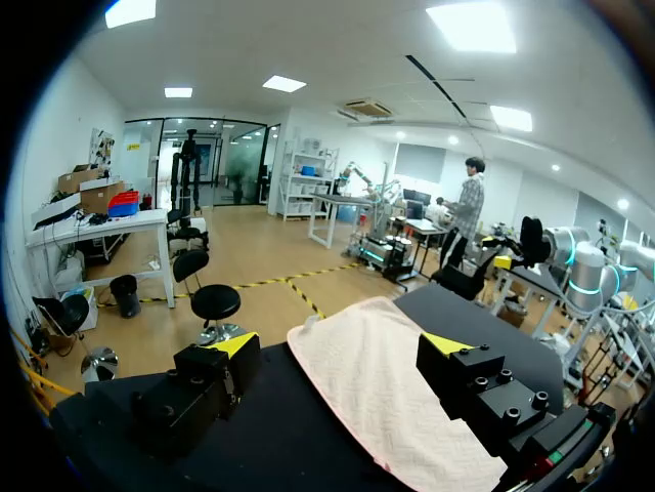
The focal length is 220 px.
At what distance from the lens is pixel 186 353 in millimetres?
66

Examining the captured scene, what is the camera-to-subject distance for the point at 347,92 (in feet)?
8.119

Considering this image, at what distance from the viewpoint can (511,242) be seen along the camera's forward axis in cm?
41.0

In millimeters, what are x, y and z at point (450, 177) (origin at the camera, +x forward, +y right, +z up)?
(4123, 2533, 1686)

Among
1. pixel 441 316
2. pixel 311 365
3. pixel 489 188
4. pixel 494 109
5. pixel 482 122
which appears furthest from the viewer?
pixel 489 188

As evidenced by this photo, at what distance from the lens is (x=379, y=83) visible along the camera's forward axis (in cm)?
205.0

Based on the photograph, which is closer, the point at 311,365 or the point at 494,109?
the point at 311,365

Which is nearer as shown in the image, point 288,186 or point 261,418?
point 261,418

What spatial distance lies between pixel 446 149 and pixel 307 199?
3.267m

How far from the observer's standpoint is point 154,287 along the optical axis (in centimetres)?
132.5

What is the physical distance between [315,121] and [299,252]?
2569 mm

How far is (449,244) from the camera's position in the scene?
2.302 metres

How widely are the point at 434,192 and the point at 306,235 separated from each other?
309.7 cm

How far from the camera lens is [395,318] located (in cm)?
55.2

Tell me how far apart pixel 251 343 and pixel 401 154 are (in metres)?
5.446

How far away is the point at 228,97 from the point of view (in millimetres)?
2567

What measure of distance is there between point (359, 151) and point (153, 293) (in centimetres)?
431.8

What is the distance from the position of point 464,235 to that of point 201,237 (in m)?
3.026

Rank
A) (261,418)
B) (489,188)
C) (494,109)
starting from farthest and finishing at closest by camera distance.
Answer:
(489,188) → (494,109) → (261,418)

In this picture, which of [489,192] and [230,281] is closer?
[230,281]

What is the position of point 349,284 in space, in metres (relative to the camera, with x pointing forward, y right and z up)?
(2.189, 0.133, -0.309)

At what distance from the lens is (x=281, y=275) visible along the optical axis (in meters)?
2.098

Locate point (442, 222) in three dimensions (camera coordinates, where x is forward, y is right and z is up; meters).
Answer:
(3.602, 1.937, 0.566)
